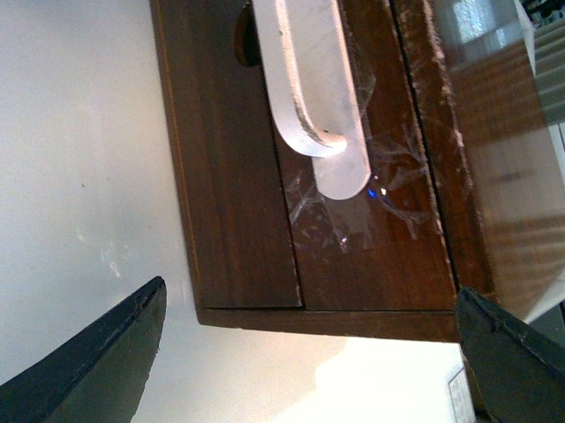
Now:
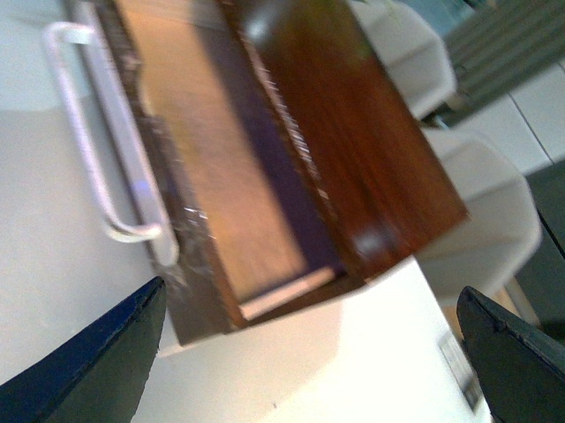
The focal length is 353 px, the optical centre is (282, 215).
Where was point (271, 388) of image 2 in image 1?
[242, 410]
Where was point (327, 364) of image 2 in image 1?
[319, 387]
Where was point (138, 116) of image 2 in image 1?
out of view
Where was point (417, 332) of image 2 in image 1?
[425, 364]
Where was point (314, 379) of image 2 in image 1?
[300, 405]
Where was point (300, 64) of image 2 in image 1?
out of view
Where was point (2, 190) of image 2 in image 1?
out of view
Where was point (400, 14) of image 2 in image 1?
out of view
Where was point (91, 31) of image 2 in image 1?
out of view
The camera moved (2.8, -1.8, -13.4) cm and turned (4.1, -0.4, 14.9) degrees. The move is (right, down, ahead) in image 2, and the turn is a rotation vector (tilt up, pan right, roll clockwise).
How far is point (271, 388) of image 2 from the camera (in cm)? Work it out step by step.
In image 1: (242, 410)
Lens distortion: small
Corrected for the turn = (242, 410) rotated by (-4.1, 0.4, -14.9) degrees = (300, 448)
Disparity in y = 448 - 388 = 60 px
Pixels from centre = 448 - 215 = 233 px
Depth = (focal length × move down - pixels from centre × move ahead) / disparity = (353 × (-1.8) - 233 × (-13.4)) / 60 = (-635.4 - (-3122.2)) / 60 = 2486.8 / 60 = 41.4 cm
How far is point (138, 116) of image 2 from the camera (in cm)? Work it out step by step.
In image 1: out of view, so can't triangulate
Estimated depth ≈ 23.5 cm
